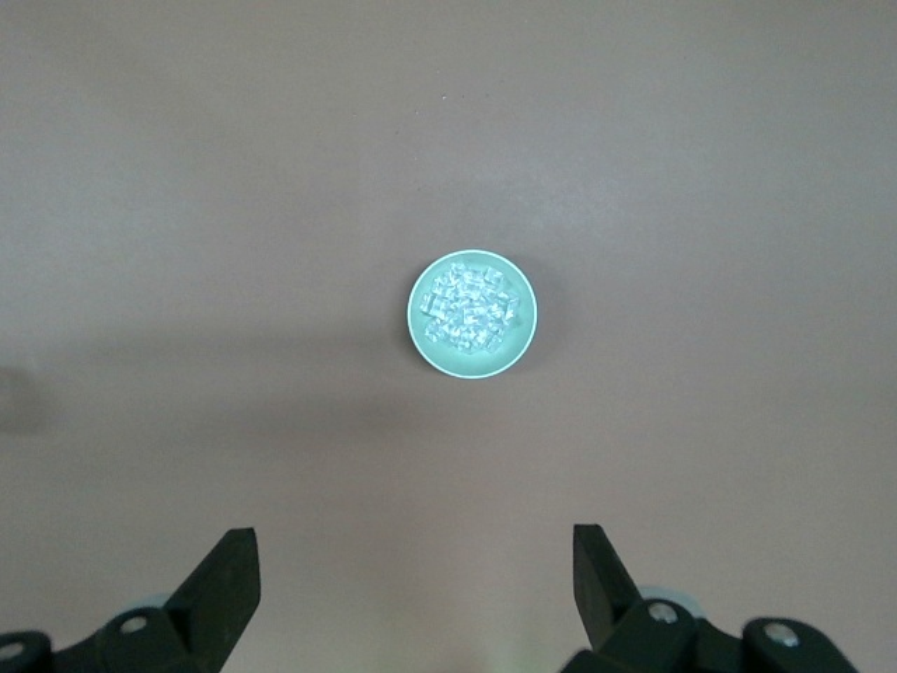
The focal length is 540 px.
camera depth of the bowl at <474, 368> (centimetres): 59
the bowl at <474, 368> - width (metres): 0.14
